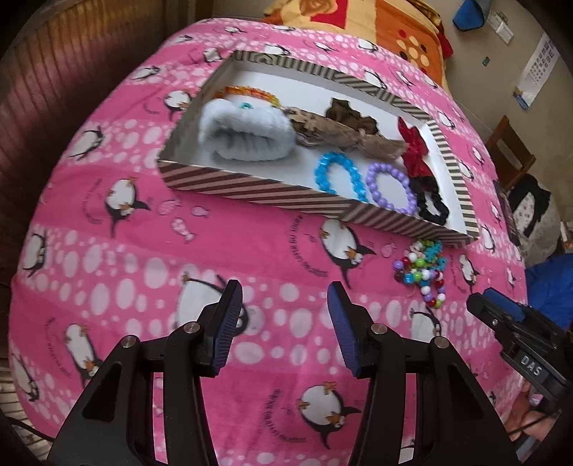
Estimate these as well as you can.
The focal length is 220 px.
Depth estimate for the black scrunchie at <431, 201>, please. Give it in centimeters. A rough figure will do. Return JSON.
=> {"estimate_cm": 23}
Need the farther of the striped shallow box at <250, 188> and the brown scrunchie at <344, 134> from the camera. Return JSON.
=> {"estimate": "brown scrunchie"}
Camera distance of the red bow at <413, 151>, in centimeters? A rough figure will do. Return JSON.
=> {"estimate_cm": 23}
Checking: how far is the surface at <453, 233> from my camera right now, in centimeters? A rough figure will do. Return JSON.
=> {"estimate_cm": 17}
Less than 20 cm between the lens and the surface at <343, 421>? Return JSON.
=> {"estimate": true}
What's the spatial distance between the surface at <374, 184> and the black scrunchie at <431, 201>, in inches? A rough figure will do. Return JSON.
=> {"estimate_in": 4}
